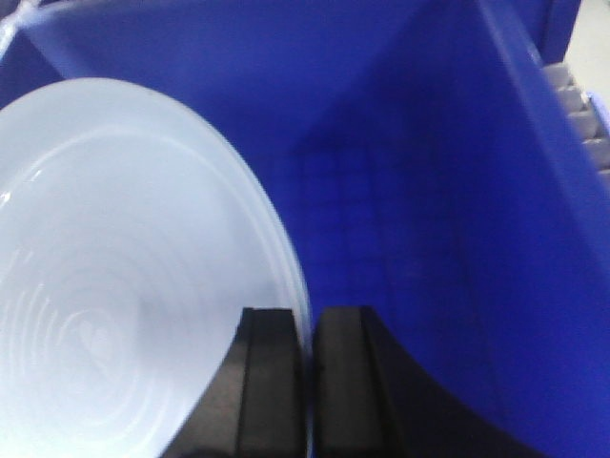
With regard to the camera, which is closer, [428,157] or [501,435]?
[501,435]

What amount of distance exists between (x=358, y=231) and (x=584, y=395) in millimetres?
222

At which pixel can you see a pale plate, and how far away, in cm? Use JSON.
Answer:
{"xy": [124, 277], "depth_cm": 15.4}

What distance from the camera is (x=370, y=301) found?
14.54 inches

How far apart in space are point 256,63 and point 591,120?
0.295 m

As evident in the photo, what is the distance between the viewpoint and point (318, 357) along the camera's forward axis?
0.096 metres

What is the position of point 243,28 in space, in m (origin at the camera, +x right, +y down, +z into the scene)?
(-0.045, -0.138, 0.353)

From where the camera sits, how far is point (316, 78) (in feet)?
1.265

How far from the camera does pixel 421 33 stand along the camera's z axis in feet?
1.189

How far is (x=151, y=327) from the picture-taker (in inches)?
5.98

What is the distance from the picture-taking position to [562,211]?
0.701 ft

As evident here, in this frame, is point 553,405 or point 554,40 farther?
point 554,40

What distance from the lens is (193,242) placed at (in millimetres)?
147

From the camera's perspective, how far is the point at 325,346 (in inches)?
3.80

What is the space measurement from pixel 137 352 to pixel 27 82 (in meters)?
0.272

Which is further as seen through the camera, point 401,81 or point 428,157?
point 428,157

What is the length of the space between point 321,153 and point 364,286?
142 mm

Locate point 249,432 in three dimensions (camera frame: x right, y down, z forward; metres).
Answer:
(-0.009, 0.034, 0.073)
